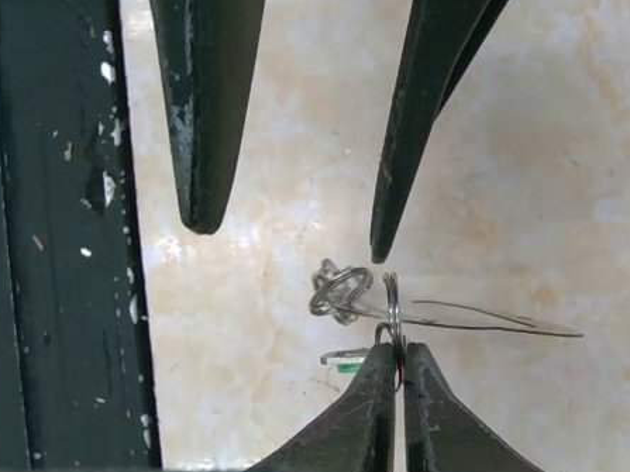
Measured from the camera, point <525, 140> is 308 mm away.
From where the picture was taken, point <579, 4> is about 307 mm away.
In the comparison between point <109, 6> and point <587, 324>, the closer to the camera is point <587, 324>.
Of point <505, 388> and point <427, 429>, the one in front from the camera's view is point <427, 429>.
